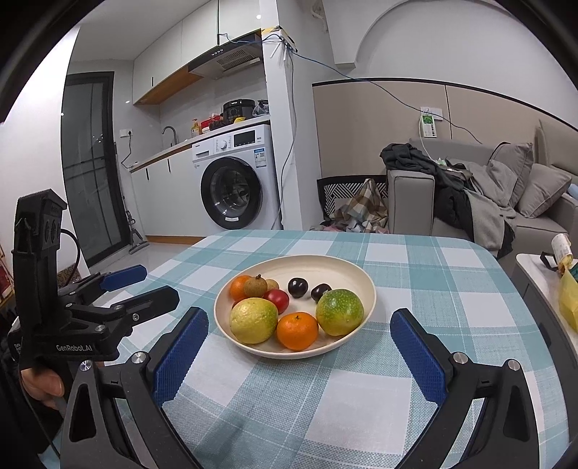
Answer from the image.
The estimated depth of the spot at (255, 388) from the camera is 17.1 centimetres.
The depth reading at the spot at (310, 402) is 15.5 centimetres.
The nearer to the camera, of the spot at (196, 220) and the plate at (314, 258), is the plate at (314, 258).
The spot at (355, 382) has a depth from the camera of 16.8 centimetres.
